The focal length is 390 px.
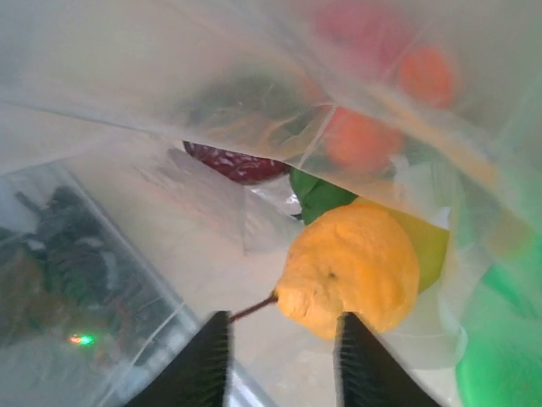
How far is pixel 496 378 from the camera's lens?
0.164m

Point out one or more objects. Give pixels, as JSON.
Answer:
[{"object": "yellow-orange fruit", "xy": [352, 268]}]

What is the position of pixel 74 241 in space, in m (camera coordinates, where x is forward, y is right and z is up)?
(0.414, -0.208, -0.041)

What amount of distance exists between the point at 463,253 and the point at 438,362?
0.076 meters

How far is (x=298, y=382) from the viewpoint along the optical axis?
301 mm

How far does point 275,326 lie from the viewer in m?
0.308

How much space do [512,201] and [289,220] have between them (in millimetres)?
150

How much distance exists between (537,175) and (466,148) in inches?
1.67

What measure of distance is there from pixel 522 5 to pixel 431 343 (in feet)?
0.711

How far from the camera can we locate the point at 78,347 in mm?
412

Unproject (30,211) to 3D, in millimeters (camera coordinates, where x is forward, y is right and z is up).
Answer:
(447, -274, -9)

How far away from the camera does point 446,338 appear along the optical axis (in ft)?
0.817

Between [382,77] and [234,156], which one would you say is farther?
[234,156]

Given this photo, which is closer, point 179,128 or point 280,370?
point 280,370

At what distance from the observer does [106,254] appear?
394 millimetres

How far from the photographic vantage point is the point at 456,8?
23.8cm

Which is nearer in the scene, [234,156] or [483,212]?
[483,212]

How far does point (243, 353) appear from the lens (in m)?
0.324
